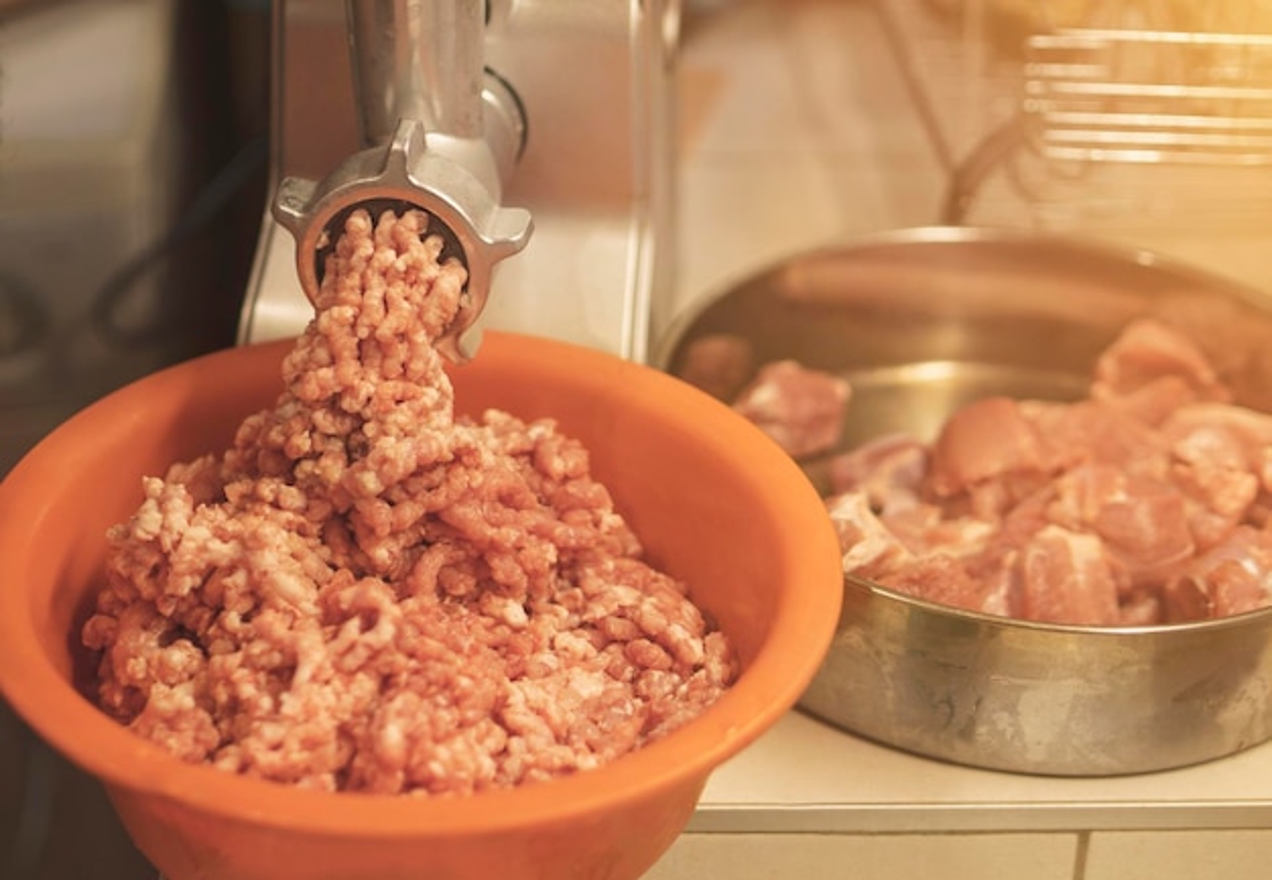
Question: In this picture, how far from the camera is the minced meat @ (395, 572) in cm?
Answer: 72.6 centimetres.

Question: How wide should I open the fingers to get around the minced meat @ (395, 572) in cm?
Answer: 19.0 centimetres.

